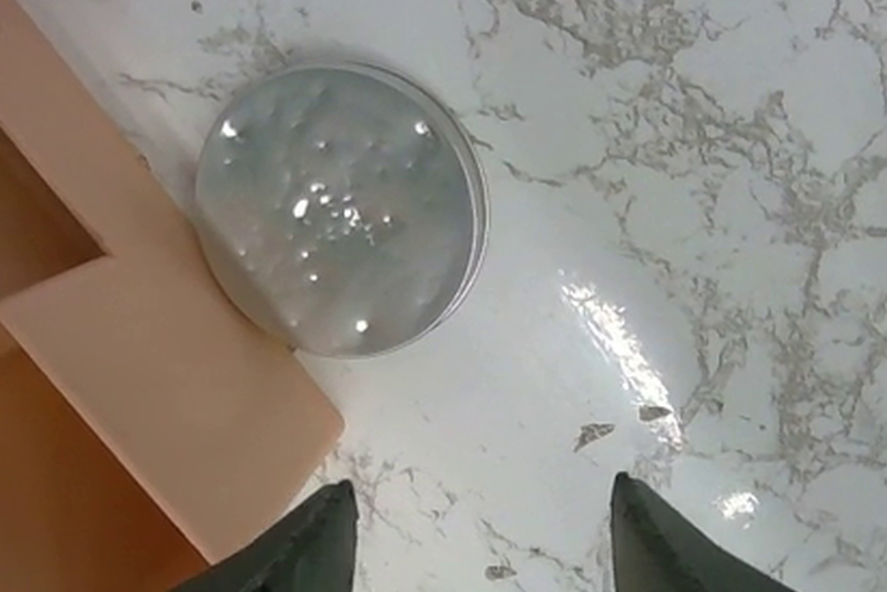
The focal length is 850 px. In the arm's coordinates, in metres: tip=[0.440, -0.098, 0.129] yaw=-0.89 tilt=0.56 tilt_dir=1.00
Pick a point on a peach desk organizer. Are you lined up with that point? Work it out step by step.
Peach desk organizer: at (59, 423)
Where the gripper would land: (557, 325)
Error right in the image ≈ -0.149 m
Error up in the image ≈ -0.028 m
Image right, in the arm's axes = (cos(yaw), sin(yaw)) = (cos(-0.89), sin(-0.89)) = (0.629, -0.777)
Image up, in the arm's axes = (-sin(yaw), cos(yaw)) = (0.777, 0.629)
Move = error right * image right + error up * image up = -0.149 * (0.629, -0.777) + (-0.028) * (0.777, 0.629) = (-0.115, 0.098) m
New position = tip + move = (0.440, -0.098) + (-0.115, 0.098) = (0.325, 0.000) m
Length of the move = sqrt((-0.115)^2 + 0.098^2) = 0.151 m
Lined up (within 0.02 m)? 0.151 >= 0.02, so no
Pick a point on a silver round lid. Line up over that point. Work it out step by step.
Silver round lid: at (341, 196)
Where the gripper would land: (557, 325)
Error right in the image ≈ -0.061 m
Error up in the image ≈ 0.039 m
Image right, in the arm's axes = (cos(yaw), sin(yaw)) = (cos(-0.89), sin(-0.89)) = (0.629, -0.777)
Image up, in the arm's axes = (-sin(yaw), cos(yaw)) = (0.777, 0.629)
Move = error right * image right + error up * image up = -0.061 * (0.629, -0.777) + 0.039 * (0.777, 0.629) = (-0.008, 0.072) m
New position = tip + move = (0.440, -0.098) + (-0.008, 0.072) = (0.432, -0.026) m
Length of the move = sqrt((-0.008)^2 + 0.072^2) = 0.072 m
Lined up already (within 0.02 m)? 0.072 >= 0.02, so no
